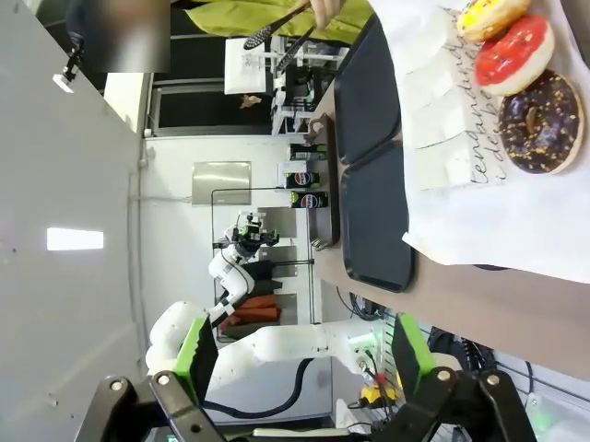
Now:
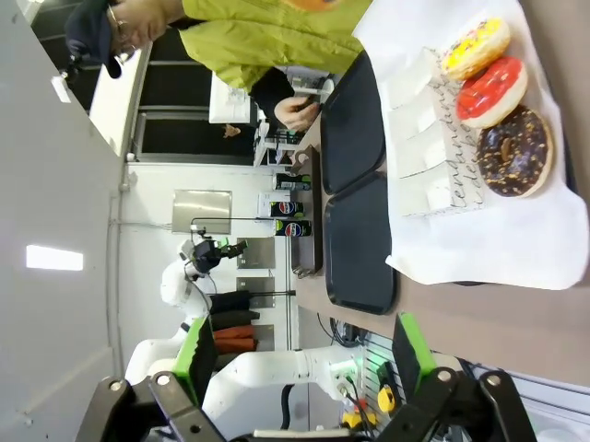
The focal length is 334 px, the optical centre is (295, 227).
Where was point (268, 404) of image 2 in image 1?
[292, 374]
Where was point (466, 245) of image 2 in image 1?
[487, 224]
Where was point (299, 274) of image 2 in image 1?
[317, 247]
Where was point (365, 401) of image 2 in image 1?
[384, 375]
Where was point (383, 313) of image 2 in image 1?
[401, 291]
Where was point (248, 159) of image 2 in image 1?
[266, 129]
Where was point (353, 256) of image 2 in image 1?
[370, 230]
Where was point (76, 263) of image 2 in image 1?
[96, 242]
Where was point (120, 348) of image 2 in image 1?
[144, 323]
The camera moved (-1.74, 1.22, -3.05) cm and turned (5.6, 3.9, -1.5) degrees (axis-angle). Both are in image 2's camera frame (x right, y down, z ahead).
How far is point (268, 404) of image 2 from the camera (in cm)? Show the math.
Match in image 1: (292, 374)
Lens distortion: too large to triangulate
Depth ≈ 381.5 cm
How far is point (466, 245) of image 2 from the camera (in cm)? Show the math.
Match in image 1: (487, 224)
Lens distortion: too large to triangulate
Depth ≈ 36.0 cm
